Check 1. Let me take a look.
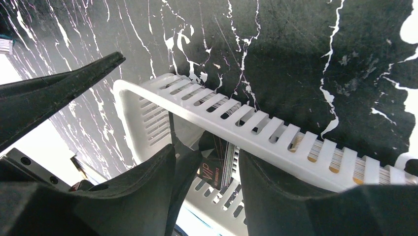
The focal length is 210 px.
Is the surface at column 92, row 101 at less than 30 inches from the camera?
yep
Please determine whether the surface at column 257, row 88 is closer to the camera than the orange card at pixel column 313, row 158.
nope
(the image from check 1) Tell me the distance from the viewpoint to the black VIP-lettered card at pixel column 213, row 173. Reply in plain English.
That's 6.5 inches.
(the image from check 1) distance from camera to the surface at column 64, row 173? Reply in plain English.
Maybe 26.1 inches.
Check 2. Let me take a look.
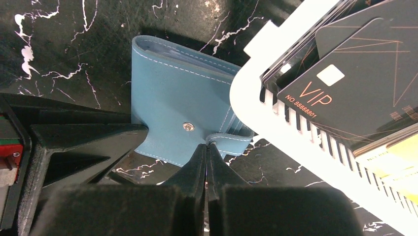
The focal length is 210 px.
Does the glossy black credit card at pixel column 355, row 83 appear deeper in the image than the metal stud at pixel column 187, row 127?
nope
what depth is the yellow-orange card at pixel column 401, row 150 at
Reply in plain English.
Its depth is about 5.0 inches.
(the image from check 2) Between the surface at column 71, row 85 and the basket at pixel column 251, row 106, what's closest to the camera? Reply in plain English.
It looks like the basket at pixel column 251, row 106 is nearer.
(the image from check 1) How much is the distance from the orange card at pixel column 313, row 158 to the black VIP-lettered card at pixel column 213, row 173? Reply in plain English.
roughly 3.2 inches
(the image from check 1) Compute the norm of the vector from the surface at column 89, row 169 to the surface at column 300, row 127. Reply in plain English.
Roughly 25.4 inches.
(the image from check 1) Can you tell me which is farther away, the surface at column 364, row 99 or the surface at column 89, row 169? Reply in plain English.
The surface at column 89, row 169 is the farther one.
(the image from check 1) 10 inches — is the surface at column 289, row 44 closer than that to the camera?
yep
